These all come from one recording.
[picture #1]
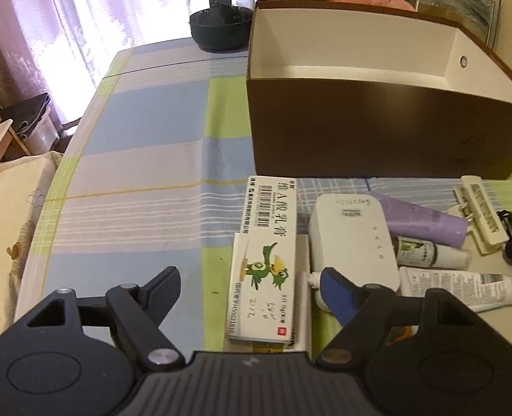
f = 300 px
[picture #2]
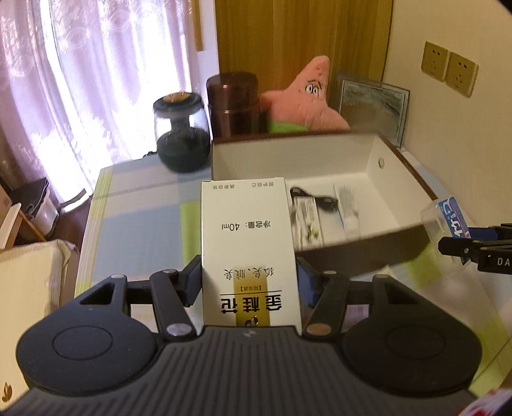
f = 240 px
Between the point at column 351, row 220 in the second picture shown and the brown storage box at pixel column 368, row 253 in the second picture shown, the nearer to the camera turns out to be the brown storage box at pixel column 368, row 253 in the second picture shown.
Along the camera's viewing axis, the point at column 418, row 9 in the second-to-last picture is 458 mm out.
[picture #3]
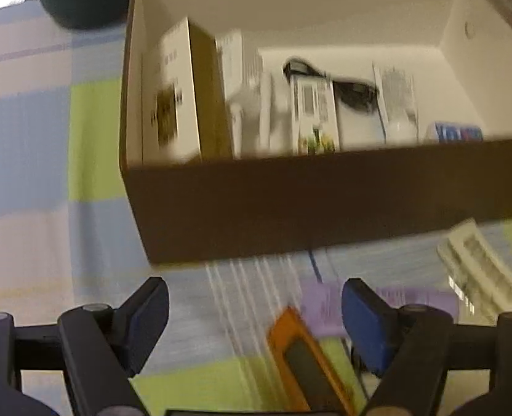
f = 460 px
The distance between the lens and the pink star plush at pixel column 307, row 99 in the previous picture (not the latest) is 486 mm.
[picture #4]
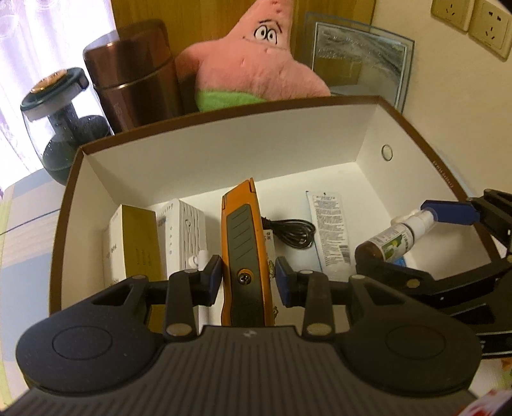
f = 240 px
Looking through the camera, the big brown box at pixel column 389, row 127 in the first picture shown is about 243 mm away.
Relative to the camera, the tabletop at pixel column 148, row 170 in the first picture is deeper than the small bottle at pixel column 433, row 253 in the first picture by 99 mm.
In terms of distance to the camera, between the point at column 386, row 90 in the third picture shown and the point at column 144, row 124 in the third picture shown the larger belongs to the point at column 386, row 90 in the third picture shown.
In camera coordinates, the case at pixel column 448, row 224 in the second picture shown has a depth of 184 mm.
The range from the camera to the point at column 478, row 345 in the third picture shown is 89 mm.
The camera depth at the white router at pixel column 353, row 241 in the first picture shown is 205 mm.
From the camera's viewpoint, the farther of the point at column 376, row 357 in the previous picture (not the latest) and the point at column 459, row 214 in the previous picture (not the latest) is the point at column 459, row 214 in the previous picture (not the latest).
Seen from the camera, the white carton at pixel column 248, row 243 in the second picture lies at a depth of 142 mm.
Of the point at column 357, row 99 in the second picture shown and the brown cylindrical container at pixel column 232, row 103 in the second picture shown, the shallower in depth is the brown cylindrical container at pixel column 232, row 103 in the second picture shown.
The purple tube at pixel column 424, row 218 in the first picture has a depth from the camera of 243 mm.
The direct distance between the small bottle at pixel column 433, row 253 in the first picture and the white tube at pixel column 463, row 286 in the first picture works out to 47 mm.
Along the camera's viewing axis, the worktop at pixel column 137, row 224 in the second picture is 422 mm out.
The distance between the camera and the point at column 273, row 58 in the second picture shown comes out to 489 mm.
